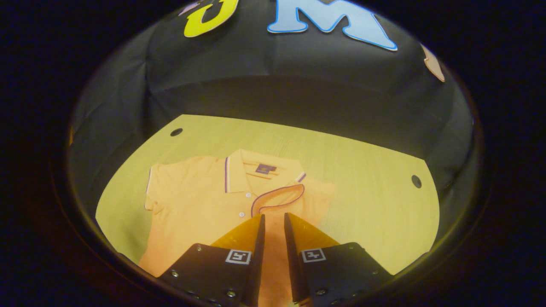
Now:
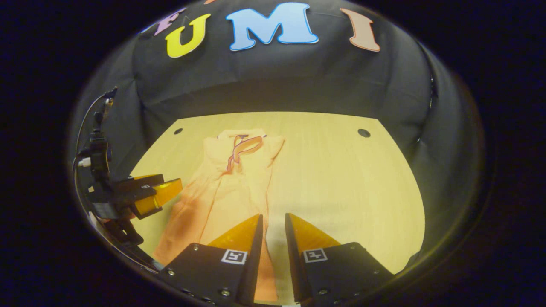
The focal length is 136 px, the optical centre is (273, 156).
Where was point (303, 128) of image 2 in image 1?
[357, 167]
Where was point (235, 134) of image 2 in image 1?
[256, 161]
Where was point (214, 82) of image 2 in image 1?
[237, 73]
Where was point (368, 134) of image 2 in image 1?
[419, 183]
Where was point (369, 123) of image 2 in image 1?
[417, 164]
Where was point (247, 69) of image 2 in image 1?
[289, 61]
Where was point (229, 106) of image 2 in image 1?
[251, 110]
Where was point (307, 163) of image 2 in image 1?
[360, 233]
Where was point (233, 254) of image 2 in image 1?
on the gripper
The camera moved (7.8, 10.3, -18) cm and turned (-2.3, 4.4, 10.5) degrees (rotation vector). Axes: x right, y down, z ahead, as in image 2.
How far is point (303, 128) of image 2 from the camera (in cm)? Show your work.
Match in image 1: (357, 167)
Lens distortion: too large to triangulate
Estimated depth: about 49.8 cm
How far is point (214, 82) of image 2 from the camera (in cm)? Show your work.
Match in image 1: (237, 73)
Lens distortion: too large to triangulate
Estimated depth: about 52.2 cm
